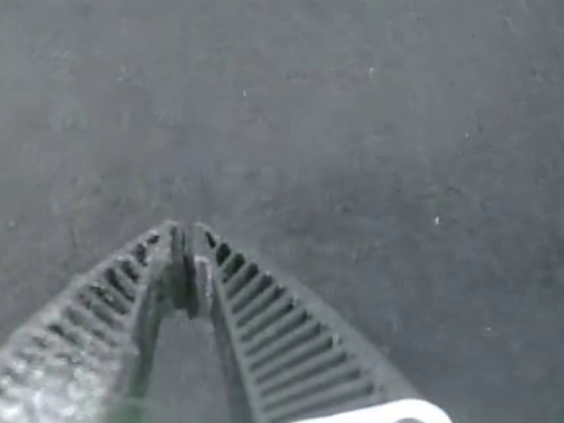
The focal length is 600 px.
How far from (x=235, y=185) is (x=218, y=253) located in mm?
58

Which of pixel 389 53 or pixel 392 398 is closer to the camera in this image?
pixel 392 398

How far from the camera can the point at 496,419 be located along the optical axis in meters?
0.164

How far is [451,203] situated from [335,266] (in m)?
0.037

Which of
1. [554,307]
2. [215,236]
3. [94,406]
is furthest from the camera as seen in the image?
[554,307]

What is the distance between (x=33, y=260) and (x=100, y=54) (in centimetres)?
6.7

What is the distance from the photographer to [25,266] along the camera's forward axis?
0.173 metres

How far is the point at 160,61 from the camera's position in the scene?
183 millimetres

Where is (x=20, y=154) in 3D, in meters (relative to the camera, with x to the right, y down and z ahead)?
(-0.081, -0.017, 0.179)

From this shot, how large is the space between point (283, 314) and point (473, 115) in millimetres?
103

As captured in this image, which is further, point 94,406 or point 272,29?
point 272,29

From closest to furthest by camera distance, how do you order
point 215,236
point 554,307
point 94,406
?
point 94,406 < point 215,236 < point 554,307

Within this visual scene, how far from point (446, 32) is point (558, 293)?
3.16 inches

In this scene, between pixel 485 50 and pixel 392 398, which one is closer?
pixel 392 398

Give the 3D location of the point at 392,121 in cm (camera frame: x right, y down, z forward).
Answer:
(3.2, -2.6, 17.8)

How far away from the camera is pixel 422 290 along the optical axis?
6.68 inches

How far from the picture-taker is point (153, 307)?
4.20 inches

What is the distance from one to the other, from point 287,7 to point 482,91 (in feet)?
0.209

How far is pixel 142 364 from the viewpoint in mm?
97

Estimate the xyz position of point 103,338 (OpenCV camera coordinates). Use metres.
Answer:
(-0.028, 0.020, 0.094)

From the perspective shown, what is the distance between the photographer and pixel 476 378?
0.166 meters

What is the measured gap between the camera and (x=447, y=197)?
0.174m

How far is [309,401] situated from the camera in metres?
0.086
